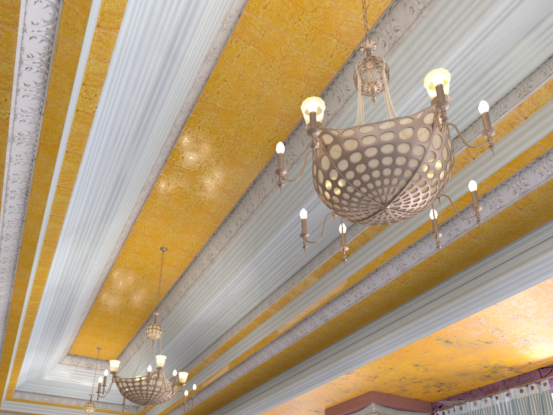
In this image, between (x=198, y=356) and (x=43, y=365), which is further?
(x=43, y=365)

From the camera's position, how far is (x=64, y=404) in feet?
31.0

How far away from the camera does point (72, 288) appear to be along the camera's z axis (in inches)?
248

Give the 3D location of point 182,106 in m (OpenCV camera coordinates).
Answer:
(-0.78, -0.80, 4.44)

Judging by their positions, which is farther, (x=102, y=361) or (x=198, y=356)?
(x=102, y=361)

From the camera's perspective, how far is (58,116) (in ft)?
11.1

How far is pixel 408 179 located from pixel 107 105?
2.48 metres

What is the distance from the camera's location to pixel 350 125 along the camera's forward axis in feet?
14.5

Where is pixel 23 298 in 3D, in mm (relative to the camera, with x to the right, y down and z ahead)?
(-2776, 977, 5336)

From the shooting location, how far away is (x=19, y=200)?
399 centimetres

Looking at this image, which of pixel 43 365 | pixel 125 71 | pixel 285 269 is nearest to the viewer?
pixel 125 71

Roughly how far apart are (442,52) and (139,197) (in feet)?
10.4

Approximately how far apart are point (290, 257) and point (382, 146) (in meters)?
3.40

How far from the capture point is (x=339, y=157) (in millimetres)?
2379

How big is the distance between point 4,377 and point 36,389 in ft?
6.99

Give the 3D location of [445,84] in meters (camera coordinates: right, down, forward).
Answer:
(0.74, -0.52, 2.36)

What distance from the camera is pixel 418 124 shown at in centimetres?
231

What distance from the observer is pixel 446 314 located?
435 centimetres

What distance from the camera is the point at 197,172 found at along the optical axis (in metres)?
5.35

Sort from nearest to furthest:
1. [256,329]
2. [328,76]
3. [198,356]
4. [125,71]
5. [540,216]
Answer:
[125,71] < [540,216] < [328,76] < [256,329] < [198,356]

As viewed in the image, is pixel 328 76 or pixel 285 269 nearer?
pixel 328 76

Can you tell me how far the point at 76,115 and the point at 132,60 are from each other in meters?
0.53

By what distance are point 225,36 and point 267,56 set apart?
1.25 feet
